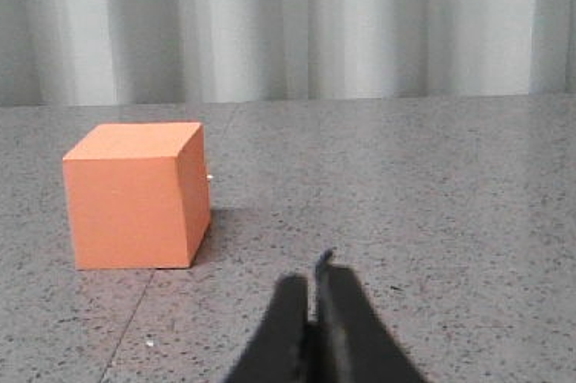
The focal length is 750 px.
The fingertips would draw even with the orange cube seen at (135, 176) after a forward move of 10 inches.
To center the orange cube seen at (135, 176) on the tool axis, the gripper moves 4 inches to the left and 4 inches down.
